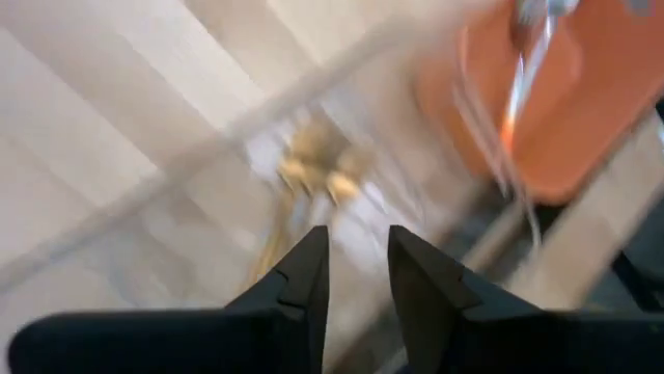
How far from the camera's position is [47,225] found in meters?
0.219

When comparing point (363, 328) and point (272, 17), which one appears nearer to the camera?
point (272, 17)

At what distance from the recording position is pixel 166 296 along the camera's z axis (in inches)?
9.55

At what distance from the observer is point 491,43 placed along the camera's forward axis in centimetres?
30.8

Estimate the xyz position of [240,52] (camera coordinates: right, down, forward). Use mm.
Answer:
(-66, -100, 247)

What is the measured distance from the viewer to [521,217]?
32.7cm

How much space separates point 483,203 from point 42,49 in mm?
360

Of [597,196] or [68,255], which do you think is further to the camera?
[597,196]

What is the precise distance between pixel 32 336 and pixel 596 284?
475 millimetres

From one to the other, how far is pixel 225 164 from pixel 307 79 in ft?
0.299

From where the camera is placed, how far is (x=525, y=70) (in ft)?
0.936

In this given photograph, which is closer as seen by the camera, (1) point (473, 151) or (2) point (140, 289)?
(2) point (140, 289)

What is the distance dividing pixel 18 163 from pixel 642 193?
582 millimetres

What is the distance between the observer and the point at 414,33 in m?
0.286

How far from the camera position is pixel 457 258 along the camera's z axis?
30.5 centimetres

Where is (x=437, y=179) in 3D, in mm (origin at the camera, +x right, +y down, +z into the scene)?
(96, -8, 300)

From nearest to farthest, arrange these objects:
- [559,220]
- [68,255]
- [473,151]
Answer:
[68,255]
[473,151]
[559,220]

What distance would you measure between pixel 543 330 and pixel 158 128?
0.250 meters

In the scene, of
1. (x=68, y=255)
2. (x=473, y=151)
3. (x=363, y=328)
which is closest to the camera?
(x=68, y=255)

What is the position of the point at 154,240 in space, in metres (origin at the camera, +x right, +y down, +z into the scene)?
(-0.125, 0.038, 0.238)

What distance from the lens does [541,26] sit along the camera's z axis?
0.276 metres

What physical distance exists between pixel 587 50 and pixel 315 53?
277 millimetres

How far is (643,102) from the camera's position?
0.263 m
